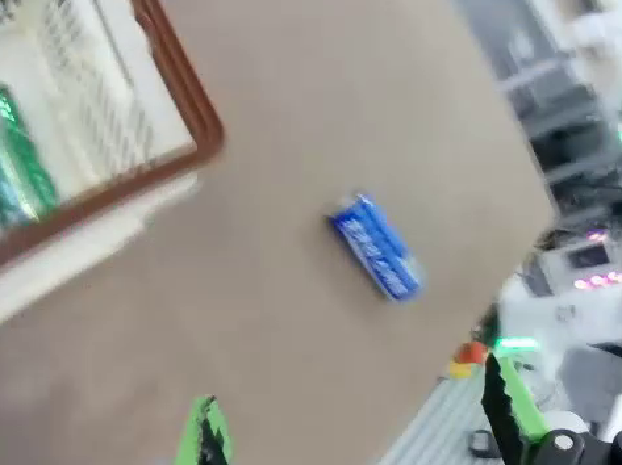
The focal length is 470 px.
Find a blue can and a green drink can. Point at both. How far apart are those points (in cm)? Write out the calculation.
Blue can: at (376, 247), depth ~ 54.7 cm
Green drink can: at (5, 149), depth ~ 27.6 cm
Difference across the image ~ 29.2 cm
Depth difference = 54.7 - 27.6 = 27.1 cm
Straight-line distance = sqrt(difference across the image**2 + depth difference**2) = sqrt(29.2**2 + 27.1**2) = 39.8 cm
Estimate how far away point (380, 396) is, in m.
0.537
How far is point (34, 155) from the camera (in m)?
0.310
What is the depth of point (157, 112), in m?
0.239
